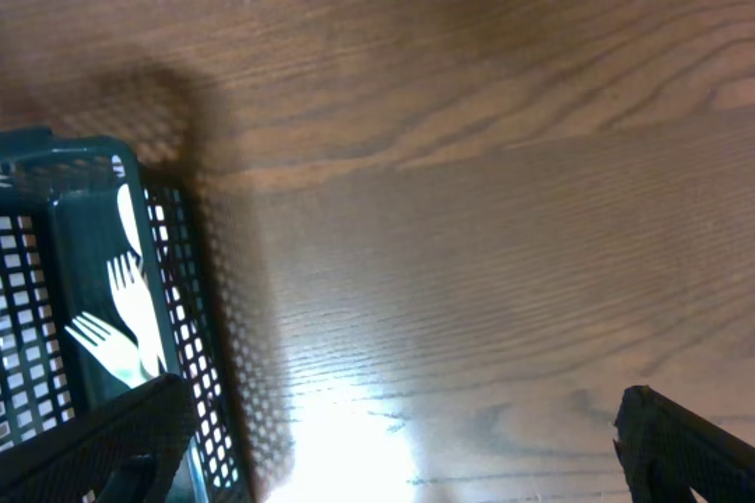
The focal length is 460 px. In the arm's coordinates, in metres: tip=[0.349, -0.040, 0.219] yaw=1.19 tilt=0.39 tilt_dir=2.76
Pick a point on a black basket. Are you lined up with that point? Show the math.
Black basket: at (39, 232)
Spot straight below the gripper: (402, 286)
Offset right in the image ≈ -0.249 m
Offset up in the image ≈ 0.037 m
Image right, in the arm's axes = (cos(yaw), sin(yaw)) = (cos(1.19), sin(1.19)) = (0.372, 0.928)
Image up, in the arm's axes = (-sin(yaw), cos(yaw)) = (-0.928, 0.372)
Move = offset right · image right + offset up · image up = -0.249 · (0.372, 0.928) + 0.037 · (-0.928, 0.372) = (-0.127, -0.217) m
Goal = tip + move = (0.349, -0.040) + (-0.127, -0.217) = (0.222, -0.257) m
Distance to move = √((-0.127)² + (-0.217)²) = 0.251 m
Lined up (within 0.02 m)? 0.251 ≥ 0.02, so no
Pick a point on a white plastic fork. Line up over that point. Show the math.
White plastic fork: at (99, 337)
Spot straight below the gripper: (402, 286)
Offset right in the image ≈ -0.209 m
Offset up in the image ≈ -0.035 m
Image right, in the arm's axes = (cos(yaw), sin(yaw)) = (cos(1.19), sin(1.19)) = (0.372, 0.928)
Image up, in the arm's axes = (-sin(yaw), cos(yaw)) = (-0.928, 0.372)
Move = offset right · image right + offset up · image up = -0.209 · (0.372, 0.928) + (-0.035) · (-0.928, 0.372) = (-0.045, -0.207) m
Goal = tip + move = (0.349, -0.040) + (-0.045, -0.207) = (0.304, -0.247) m
Distance to move = √((-0.045)² + (-0.207)²) = 0.212 m
Lined up already (within 0.02 m)? 0.212 ≥ 0.02, so no
